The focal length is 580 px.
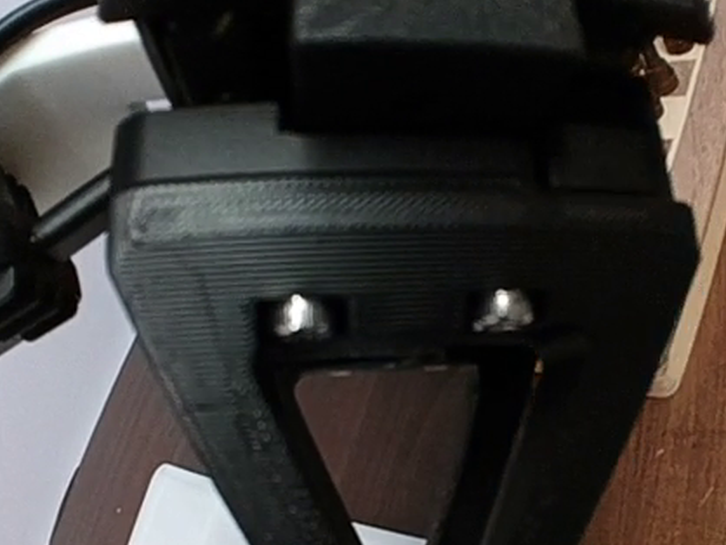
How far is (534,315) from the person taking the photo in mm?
58

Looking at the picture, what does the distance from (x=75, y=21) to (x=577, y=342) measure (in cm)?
8.1

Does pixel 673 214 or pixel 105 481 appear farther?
pixel 105 481

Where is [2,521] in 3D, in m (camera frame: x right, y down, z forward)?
(-0.372, 0.238, 0.479)

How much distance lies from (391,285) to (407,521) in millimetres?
217

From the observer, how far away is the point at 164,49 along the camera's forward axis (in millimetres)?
54

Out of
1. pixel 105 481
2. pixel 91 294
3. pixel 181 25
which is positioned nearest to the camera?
pixel 181 25

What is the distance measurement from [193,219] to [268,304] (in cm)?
1.1

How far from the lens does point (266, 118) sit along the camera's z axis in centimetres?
5.5

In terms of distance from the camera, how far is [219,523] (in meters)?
0.32

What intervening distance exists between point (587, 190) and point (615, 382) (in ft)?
0.07

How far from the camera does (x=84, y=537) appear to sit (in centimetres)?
43.8

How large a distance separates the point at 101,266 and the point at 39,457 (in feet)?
0.71

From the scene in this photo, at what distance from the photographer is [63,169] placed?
0.294ft

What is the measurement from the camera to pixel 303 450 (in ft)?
0.20

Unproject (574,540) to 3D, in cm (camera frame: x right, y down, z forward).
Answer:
(2.6, 3.2, 6.2)

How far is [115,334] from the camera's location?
1.992ft

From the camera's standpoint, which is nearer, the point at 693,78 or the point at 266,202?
the point at 266,202

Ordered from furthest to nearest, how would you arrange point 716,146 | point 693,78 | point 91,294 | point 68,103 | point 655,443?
point 91,294 → point 693,78 → point 716,146 → point 655,443 → point 68,103

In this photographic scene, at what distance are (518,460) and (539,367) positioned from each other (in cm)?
1.1

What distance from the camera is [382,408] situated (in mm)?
294

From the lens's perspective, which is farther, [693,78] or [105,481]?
[105,481]

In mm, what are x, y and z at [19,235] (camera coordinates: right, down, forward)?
(-52, -7, 78)
